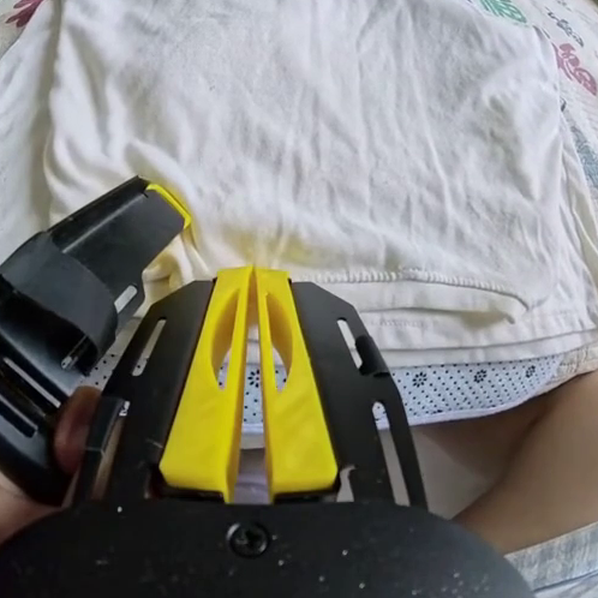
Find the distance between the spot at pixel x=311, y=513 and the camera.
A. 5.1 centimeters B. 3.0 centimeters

A. 5.1 centimeters

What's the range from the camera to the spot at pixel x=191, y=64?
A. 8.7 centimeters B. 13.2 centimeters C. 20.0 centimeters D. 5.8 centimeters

C. 20.0 centimeters

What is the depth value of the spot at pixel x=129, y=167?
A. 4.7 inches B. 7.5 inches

B. 7.5 inches

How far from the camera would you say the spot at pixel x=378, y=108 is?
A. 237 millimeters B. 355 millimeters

A. 237 millimeters

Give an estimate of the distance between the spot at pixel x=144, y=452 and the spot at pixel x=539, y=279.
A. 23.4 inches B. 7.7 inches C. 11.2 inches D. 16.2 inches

C. 11.2 inches

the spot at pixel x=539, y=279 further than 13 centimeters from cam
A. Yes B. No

A. Yes

